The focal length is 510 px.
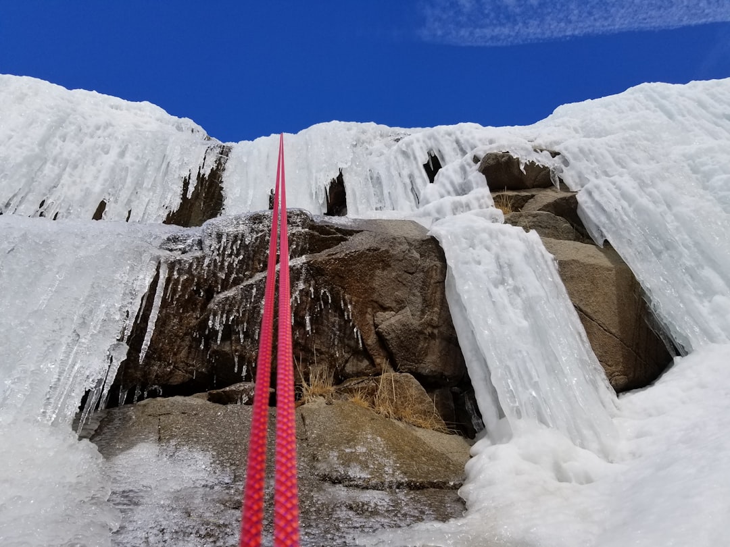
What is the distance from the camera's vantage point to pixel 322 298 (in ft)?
14.0

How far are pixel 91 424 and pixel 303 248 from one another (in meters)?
2.09

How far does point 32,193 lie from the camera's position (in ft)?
22.1

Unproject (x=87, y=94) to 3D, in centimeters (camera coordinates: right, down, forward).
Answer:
(-475, -307, 866)

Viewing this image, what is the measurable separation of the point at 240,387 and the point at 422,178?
16.3ft

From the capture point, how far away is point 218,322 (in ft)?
13.1

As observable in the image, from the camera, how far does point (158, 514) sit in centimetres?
225

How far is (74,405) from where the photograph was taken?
307cm

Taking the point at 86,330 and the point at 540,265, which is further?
the point at 540,265

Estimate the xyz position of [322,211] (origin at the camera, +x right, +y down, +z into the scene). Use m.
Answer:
(-0.70, -1.02, 8.22)

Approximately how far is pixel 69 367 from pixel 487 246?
3.30m

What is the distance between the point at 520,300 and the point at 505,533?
214 cm

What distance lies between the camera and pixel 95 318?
3.42 m

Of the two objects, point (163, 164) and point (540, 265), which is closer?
point (540, 265)

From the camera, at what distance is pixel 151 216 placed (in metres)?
7.44

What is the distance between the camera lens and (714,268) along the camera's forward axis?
13.6 ft

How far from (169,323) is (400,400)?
188 centimetres

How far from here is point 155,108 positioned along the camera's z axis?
9.45 meters

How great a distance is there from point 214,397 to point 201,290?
2.81 feet

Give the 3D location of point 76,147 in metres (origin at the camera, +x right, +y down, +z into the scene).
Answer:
(-4.28, -1.87, 7.52)

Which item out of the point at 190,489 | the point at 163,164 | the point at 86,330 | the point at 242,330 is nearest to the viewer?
the point at 190,489

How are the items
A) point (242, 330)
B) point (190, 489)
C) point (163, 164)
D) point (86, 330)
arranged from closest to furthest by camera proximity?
point (190, 489), point (86, 330), point (242, 330), point (163, 164)
